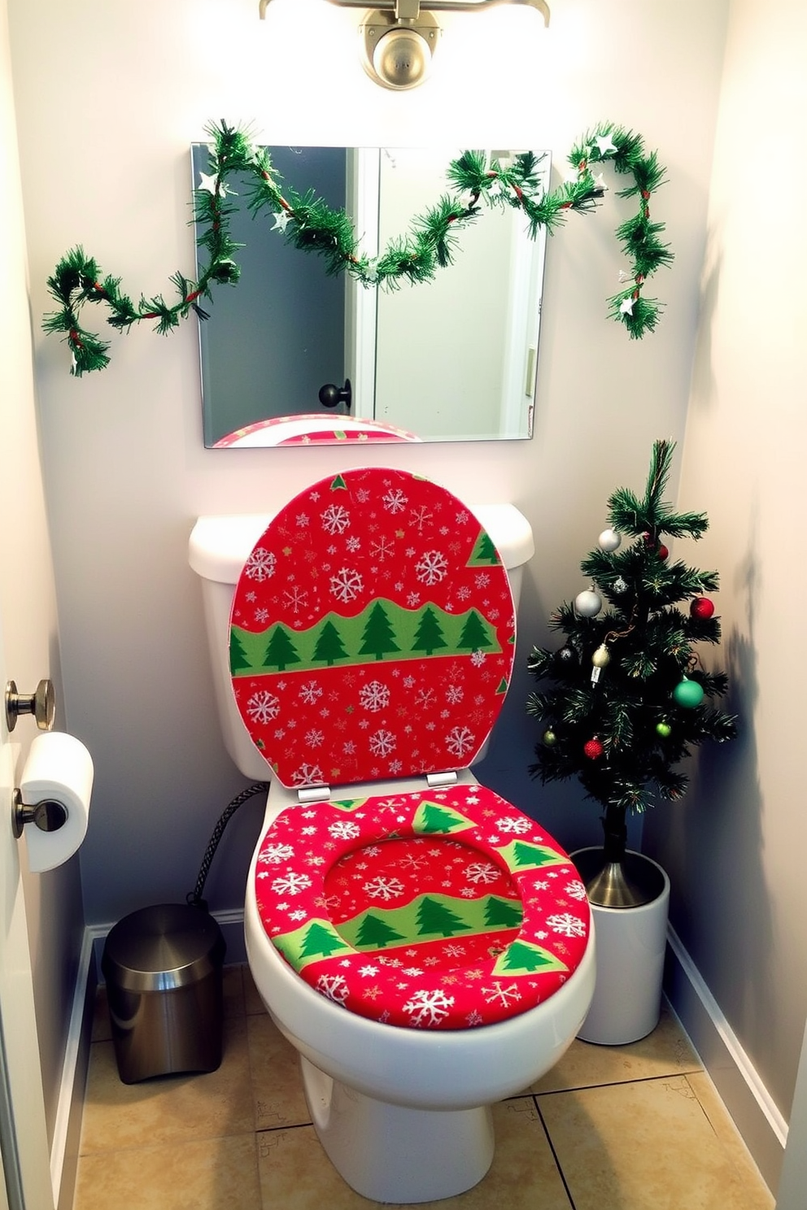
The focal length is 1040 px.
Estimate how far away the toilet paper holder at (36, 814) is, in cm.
91.6
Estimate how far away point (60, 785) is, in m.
0.935
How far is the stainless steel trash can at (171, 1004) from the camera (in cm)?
160.4
